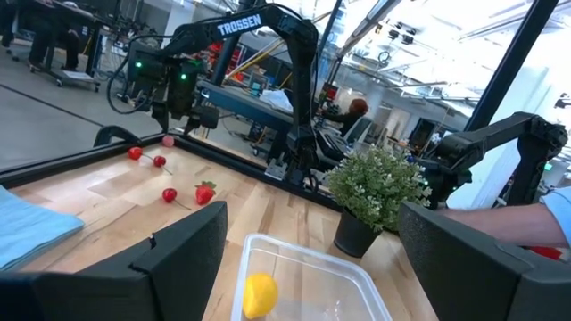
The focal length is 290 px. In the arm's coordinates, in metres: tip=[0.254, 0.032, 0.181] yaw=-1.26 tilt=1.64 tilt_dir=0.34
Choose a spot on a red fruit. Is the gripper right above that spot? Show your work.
Red fruit: pixel (169, 193)
Where the gripper would land: below the picture
Offset right in the picture ≈ -0.149 m
Offset up in the picture ≈ 0.362 m
Picture right, in the arm's axes = (cos(yaw), sin(yaw)) = (cos(-1.26), sin(-1.26)) = (0.306, -0.952)
Picture up, in the arm's axes = (-sin(yaw), cos(yaw)) = (0.952, 0.306)
Move = offset right × picture right + offset up × picture up = -0.149 × (0.306, -0.952) + 0.362 × (0.952, 0.306) = (0.299, 0.253) m
New position = tip + move = (0.254, 0.032) + (0.299, 0.253) = (0.553, 0.285) m
Distance to move = √(0.299² + 0.253²) = 0.392 m
Lined up (within 0.02 m)? 0.392 ≥ 0.02, so no
